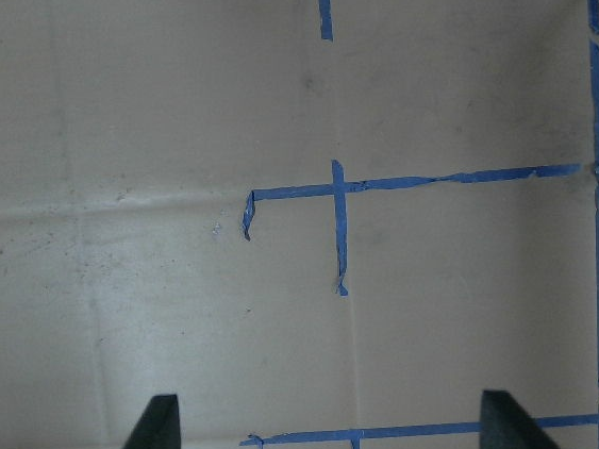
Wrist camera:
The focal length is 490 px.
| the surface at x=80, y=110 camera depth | 459 mm |
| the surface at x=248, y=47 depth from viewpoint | 452 mm |
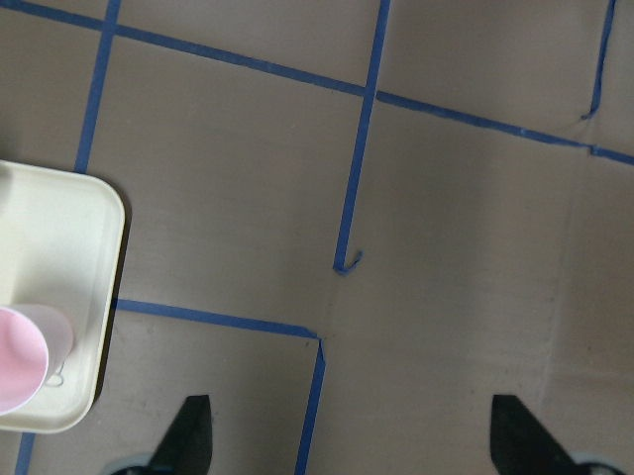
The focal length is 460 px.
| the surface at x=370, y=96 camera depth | 444 mm |
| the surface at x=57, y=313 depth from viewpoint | 386 mm |
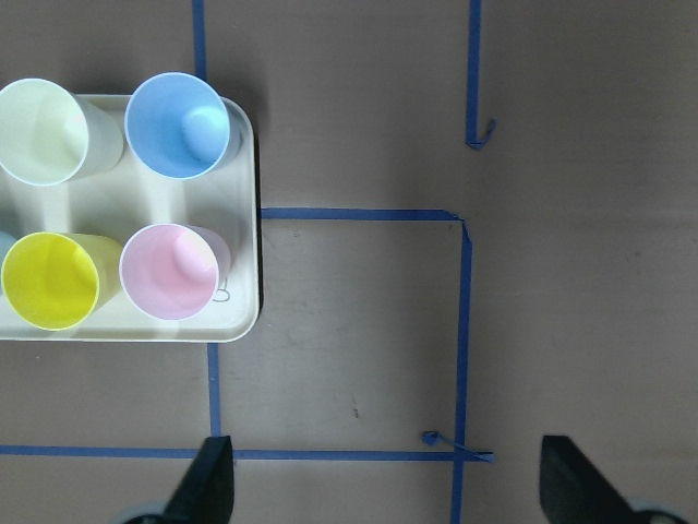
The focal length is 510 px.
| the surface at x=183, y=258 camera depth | 470 mm |
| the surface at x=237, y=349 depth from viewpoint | 486 mm |
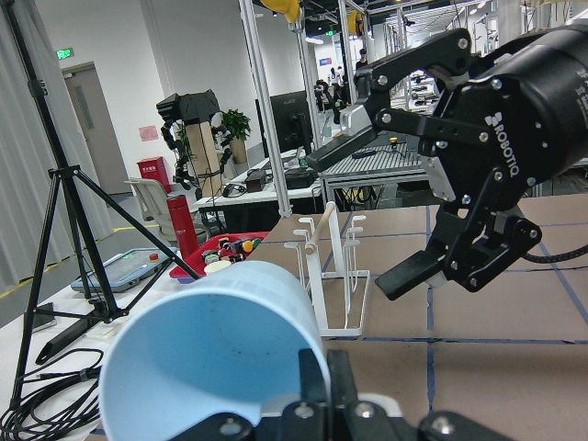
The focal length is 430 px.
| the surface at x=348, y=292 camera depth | 835 mm |
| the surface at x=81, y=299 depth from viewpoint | 1277 mm |
